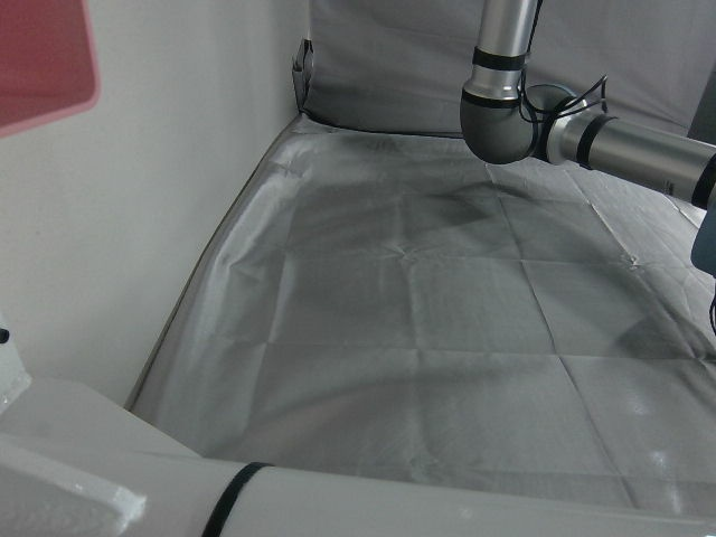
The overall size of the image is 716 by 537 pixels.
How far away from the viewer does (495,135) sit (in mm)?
822

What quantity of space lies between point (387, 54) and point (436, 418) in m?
0.946

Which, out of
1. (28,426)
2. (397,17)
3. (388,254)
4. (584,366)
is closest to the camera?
(28,426)

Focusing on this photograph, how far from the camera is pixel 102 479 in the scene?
22.1 centimetres

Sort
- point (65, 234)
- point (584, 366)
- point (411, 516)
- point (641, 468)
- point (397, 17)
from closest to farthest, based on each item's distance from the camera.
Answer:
point (411, 516)
point (65, 234)
point (641, 468)
point (584, 366)
point (397, 17)

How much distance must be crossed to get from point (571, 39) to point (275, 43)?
675 mm

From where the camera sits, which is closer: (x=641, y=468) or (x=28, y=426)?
(x=28, y=426)

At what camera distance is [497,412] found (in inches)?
21.93

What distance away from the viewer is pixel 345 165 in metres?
1.032

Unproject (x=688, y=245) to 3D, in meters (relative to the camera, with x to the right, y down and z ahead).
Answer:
(0.562, -0.038, 0.880)

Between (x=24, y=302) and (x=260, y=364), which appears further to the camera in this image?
(x=260, y=364)

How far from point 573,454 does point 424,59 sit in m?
0.973

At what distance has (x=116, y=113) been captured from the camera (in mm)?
459

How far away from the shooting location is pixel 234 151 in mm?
768

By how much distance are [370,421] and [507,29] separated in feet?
1.878

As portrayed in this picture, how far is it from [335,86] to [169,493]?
1.149 m

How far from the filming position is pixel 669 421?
22.26 inches

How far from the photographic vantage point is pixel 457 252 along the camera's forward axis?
0.814 m

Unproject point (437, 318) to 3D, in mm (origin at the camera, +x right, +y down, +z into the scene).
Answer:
(103, 66, 678)

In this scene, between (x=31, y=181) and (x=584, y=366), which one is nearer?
(x=31, y=181)

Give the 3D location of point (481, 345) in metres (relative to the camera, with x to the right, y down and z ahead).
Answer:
(0.152, 0.096, 0.643)

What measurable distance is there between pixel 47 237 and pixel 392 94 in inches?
39.29

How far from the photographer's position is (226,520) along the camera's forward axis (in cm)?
22.7
